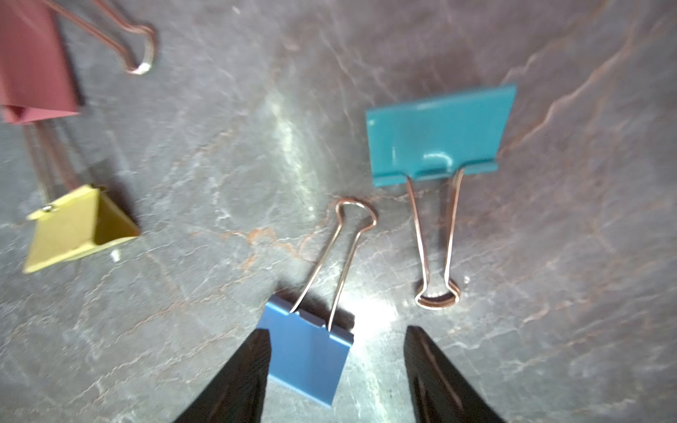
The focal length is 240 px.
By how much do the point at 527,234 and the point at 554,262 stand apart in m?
0.02

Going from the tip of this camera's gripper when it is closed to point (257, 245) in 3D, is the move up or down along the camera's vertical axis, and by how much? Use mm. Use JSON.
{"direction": "up", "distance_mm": 31}

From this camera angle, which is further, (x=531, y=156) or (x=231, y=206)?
(x=231, y=206)

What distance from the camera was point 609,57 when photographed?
9.3cm

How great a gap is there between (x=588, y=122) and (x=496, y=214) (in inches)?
1.91

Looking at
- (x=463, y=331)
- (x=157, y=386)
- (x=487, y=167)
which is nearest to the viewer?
(x=487, y=167)

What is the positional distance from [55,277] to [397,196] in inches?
9.01

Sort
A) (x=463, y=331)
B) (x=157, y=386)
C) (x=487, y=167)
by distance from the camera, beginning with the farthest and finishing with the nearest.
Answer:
(x=157, y=386) → (x=463, y=331) → (x=487, y=167)

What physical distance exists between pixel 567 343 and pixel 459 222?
0.08 metres

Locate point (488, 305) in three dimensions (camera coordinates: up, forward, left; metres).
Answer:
(-0.047, 0.121, -0.079)

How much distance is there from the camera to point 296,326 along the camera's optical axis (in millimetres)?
128

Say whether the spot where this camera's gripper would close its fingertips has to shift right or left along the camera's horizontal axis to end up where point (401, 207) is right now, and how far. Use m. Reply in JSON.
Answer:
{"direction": "right", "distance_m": 0.032}

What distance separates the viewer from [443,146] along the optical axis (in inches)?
3.75

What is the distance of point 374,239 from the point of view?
0.12 m

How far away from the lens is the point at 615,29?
9.1cm

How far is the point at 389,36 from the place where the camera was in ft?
0.33

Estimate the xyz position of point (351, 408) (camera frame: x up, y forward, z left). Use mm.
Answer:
(-117, 148, -11)

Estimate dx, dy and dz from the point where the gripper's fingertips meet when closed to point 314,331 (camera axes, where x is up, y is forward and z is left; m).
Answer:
(-0.011, 0.033, 0.011)

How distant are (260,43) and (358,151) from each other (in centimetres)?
6.4

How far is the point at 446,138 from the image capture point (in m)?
0.09

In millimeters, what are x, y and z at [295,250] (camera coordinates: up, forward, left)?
(-22, 130, 21)

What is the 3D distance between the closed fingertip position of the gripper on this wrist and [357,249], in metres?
0.04

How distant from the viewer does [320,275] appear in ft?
0.43

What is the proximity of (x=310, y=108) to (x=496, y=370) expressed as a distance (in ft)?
0.53

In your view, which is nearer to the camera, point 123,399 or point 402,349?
point 402,349

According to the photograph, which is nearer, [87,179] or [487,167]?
[487,167]

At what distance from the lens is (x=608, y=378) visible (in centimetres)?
12.0
